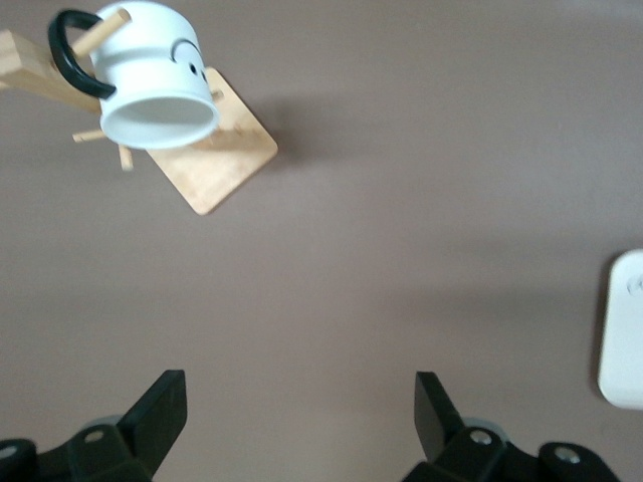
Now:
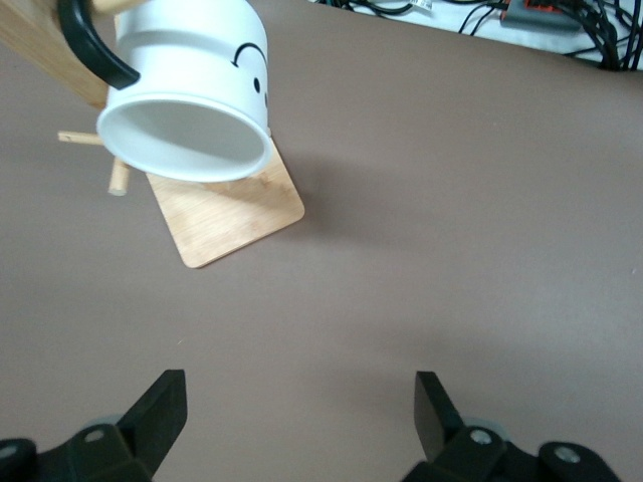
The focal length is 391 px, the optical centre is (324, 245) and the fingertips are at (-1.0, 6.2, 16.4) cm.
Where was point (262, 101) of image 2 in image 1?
[200, 79]
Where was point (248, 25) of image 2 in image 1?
[175, 26]
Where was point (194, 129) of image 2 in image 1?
[165, 110]
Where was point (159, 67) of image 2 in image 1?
[126, 78]
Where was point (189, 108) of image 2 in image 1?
[154, 101]
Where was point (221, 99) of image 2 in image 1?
[171, 89]
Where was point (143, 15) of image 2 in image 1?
[105, 46]
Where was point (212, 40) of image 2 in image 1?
[153, 49]
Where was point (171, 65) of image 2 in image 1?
[133, 75]
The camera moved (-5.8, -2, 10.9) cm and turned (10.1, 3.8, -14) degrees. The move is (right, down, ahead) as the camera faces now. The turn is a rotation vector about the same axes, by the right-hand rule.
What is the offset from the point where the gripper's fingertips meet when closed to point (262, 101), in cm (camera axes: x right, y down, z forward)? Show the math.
In image 1: (200, 79)
Lens distortion: small
Without the rotation = (200, 79) rotated by (-10.1, -3.8, 14) degrees = (214, 126)
Parallax in x = 214 - 262 = -48 px
Pixels from centre = 214 - 324 = -110 px
Depth = (focal length × move right - pixels from centre × move ahead) / parallax = (391 × (-5.8) - (-110) × 10.9) / (-48) = (-2267.8 - (-1199)) / (-48) = -1068.8 / (-48) = 22.3 cm
Right of the camera = (x - centre x) × depth / focal length = (262 - 324) × 22.3 / 391 = -3.5 cm
Down from the camera = (y - centre y) × depth / focal length = (101 - 245) × 22.3 / 391 = -8.2 cm
From the fingertips = (right, down, depth) - fingertips = (-3.5, -8.2, 22.3) - (-1.0, 6.2, 16.4) = (-2.5, -14.4, 5.9) cm
If I closed now, would that point be between the fingertips? no
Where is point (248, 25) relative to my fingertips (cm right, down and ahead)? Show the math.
In image 1: (175, 26)
Lens distortion: small
Without the rotation = (175, 26) rotated by (-10.1, -3.8, 14) degrees = (205, 75)
Parallax in y = 75 - 25 = 50 px
Pixels from centre = 75 - 245 = -170 px
Depth = (focal length × move down - pixels from centre × move ahead) / parallax = (391 × (-2) - (-170) × 10.9) / 50 = (-782 - (-1853)) / 50 = 1071 / 50 = 21.4 cm
Right of the camera ≈ -4.2 cm
Down from the camera ≈ -12.2 cm
From the fingertips = (right, down, depth) - fingertips = (-4.2, -12.2, 21.4) - (-1.0, 6.2, 16.4) = (-3.2, -18.4, 5.0) cm
If I closed now, would that point be between the fingertips? no
